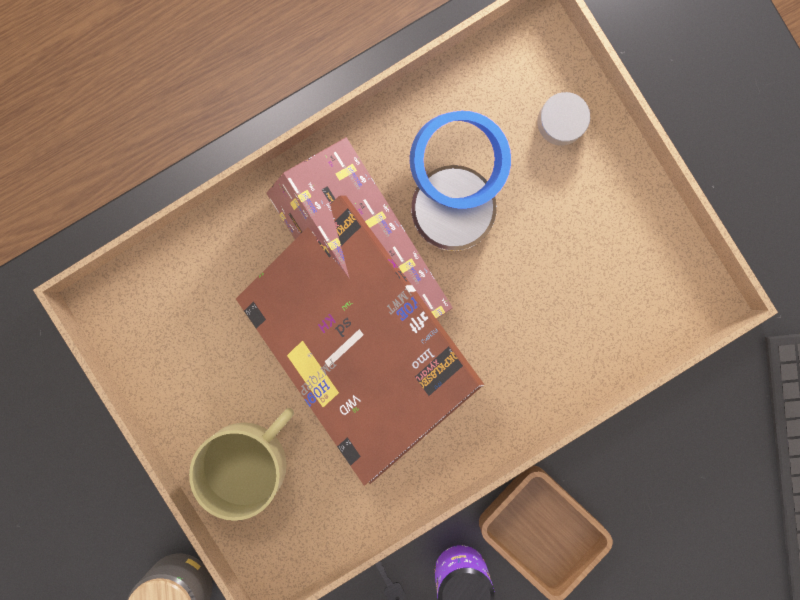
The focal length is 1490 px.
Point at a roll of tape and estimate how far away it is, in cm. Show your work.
Location: (498, 159)
Edges: (409, 160), (510, 160)
Span in the image = 510 - 409 = 101 px
Physical span ~ 9.7 cm
Distance = focal length * physical span / span in the image = 1490 * 9.7 / 101 = 143.1 cm
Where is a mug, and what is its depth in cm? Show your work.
Location: (239, 469)
Edges: (190, 485), (285, 458)
Span in the image = sqrt((285 - 190)**2 + (485 - 458)**2) = 99 px
Physical span ~ 9.6 cm
Distance = focal length * physical span / span in the image = 1490 * 9.6 / 99 = 144.5 cm
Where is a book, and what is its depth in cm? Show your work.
Location: (359, 344)
Edges: (287, 247), (424, 435)
Span in the image = sqrt((424 - 287)**2 + (435 - 247)**2) = 233 px
Physical span ~ 23.0 cm
Distance = focal length * physical span / span in the image = 1490 * 23.0 / 233 = 147.1 cm
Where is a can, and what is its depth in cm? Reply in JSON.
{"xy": [462, 575], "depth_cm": 138.7}
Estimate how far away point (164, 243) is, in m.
1.518
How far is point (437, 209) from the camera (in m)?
1.483
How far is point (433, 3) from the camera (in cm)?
228.6
